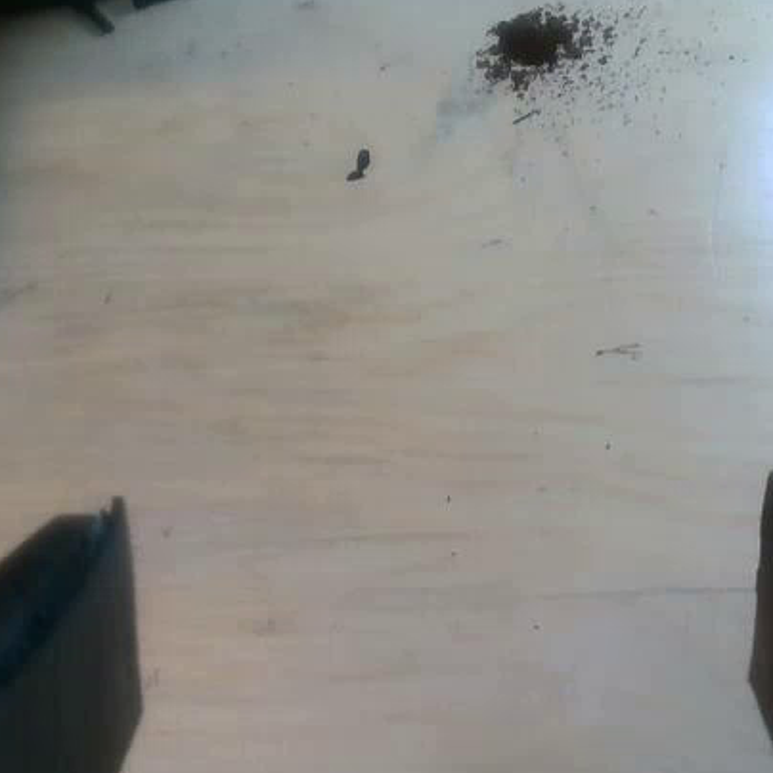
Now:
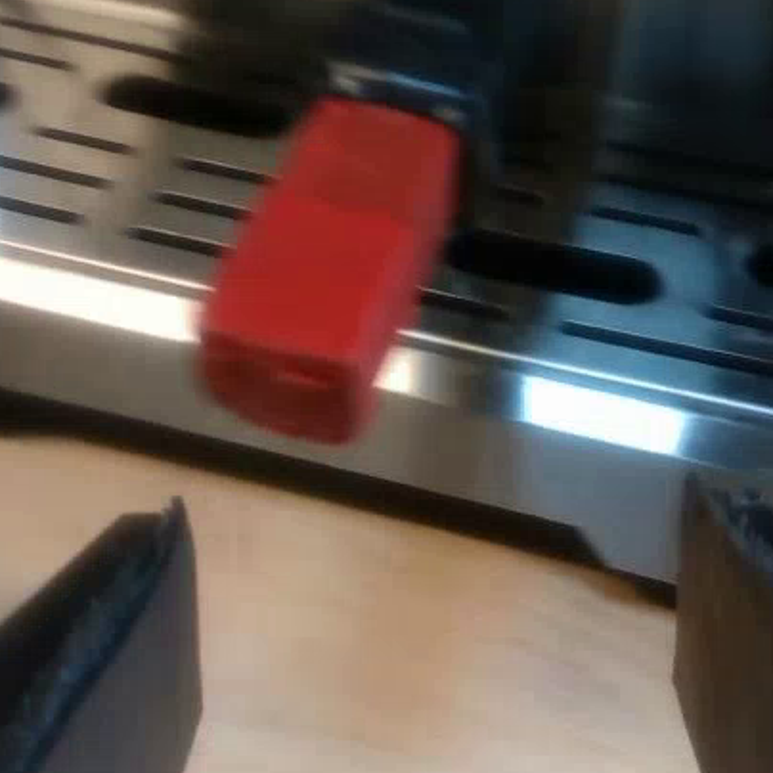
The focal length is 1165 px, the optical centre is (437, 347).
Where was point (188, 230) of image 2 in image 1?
out of view
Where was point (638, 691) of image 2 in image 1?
out of view
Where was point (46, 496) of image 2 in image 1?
out of view
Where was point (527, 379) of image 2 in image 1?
out of view
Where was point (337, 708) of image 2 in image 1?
out of view
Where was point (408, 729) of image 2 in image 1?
out of view
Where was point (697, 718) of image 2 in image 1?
on the gripper
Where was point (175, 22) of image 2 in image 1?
out of view
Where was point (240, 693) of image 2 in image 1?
out of view
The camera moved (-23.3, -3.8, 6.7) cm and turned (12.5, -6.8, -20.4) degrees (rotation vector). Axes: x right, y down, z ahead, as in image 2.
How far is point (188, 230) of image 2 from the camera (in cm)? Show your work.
Same point in image 1: out of view, so can't triangulate
Depth by eye ≈ 29.7 cm
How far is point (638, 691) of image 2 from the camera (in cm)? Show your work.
Same point in image 1: out of view, so can't triangulate
Depth by eye ≈ 27.7 cm
